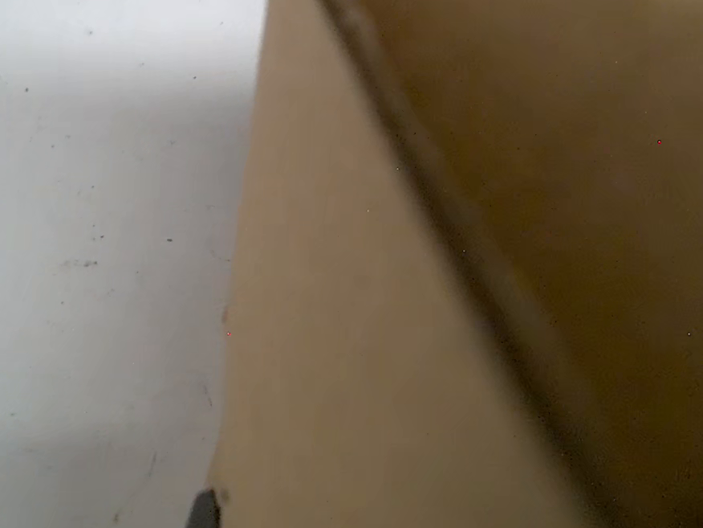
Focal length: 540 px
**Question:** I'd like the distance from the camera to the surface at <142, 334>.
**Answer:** Approximately 17 centimeters

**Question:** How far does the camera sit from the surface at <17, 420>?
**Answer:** Approximately 15 centimeters

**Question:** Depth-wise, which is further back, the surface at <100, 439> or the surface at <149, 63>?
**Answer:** The surface at <149, 63>

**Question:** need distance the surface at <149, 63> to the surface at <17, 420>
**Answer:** Approximately 15 centimeters

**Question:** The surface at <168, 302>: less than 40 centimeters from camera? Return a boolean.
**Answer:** True

